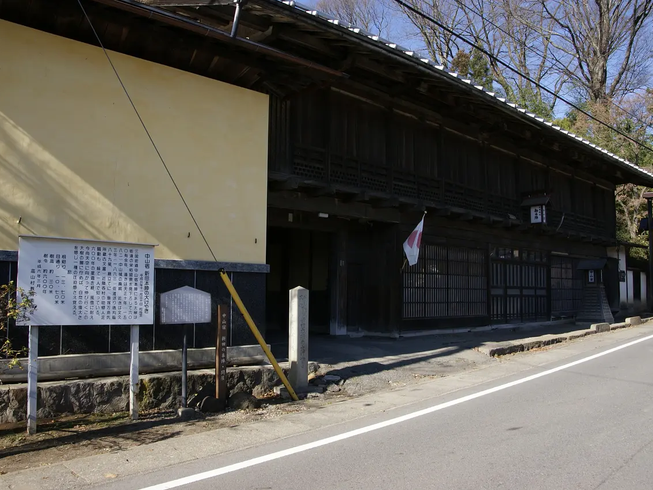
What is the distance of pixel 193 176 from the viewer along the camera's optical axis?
28.3ft

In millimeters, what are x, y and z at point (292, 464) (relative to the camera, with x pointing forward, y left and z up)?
(5131, 328, -2124)

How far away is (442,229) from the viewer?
49.9ft

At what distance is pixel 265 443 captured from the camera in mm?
5960

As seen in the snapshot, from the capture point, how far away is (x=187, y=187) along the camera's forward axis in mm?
8539

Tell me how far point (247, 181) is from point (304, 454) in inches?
203

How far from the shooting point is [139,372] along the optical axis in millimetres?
7766

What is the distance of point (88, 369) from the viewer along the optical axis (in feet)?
24.0

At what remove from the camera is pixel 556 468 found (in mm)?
4820

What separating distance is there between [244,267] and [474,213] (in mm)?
8703

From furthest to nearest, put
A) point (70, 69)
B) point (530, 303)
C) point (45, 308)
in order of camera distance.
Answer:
point (530, 303) > point (70, 69) > point (45, 308)

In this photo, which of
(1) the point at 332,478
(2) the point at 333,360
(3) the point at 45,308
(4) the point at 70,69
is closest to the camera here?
(1) the point at 332,478

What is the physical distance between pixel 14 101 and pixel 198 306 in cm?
368

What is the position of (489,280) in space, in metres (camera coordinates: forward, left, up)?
(16.85, -5.17, -1.13)

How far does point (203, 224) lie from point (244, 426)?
11.3 feet

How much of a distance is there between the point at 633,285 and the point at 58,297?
91.6ft

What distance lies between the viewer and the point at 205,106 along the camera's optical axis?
8837 mm

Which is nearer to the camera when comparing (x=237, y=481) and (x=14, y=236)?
(x=237, y=481)

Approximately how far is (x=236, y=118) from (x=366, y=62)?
357 centimetres

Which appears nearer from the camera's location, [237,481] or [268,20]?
[237,481]

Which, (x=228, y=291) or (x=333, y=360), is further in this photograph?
(x=333, y=360)

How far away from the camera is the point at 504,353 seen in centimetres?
1229

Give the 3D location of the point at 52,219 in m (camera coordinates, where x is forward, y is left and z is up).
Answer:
(7.26, 3.76, 0.35)
